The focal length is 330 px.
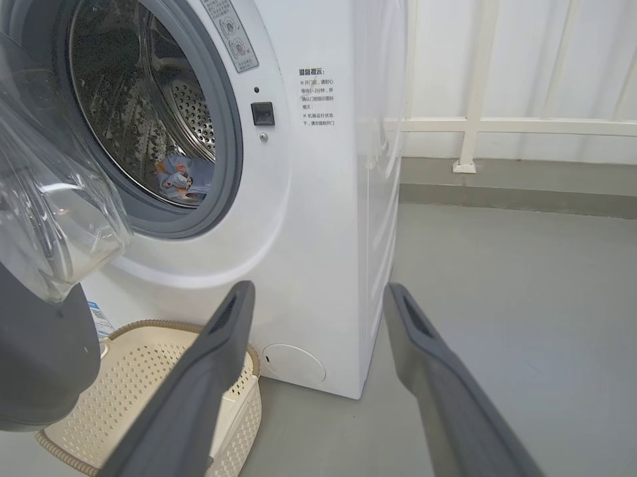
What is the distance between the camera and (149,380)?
56.0 centimetres

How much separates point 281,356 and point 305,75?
38.6 centimetres

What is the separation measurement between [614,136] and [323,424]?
3.794 feet

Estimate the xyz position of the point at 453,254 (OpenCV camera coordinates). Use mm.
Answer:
(333, 38, 799)

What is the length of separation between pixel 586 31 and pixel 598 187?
16.01 inches

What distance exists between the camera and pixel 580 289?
0.670 meters

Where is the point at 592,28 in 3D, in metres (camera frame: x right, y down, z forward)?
(0.697, -0.533, 0.791)

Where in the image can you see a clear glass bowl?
(16, 165)

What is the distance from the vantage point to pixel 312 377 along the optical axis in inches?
19.39

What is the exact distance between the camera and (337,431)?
0.475 metres

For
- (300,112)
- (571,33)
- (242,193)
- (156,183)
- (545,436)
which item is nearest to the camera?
(300,112)

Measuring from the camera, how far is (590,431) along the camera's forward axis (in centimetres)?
43.8

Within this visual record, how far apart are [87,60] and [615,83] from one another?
3.932 ft

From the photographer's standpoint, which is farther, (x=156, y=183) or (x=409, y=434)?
(x=156, y=183)

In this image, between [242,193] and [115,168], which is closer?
[242,193]

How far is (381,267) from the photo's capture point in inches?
21.51

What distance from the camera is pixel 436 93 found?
0.957m

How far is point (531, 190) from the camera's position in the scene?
0.901 meters
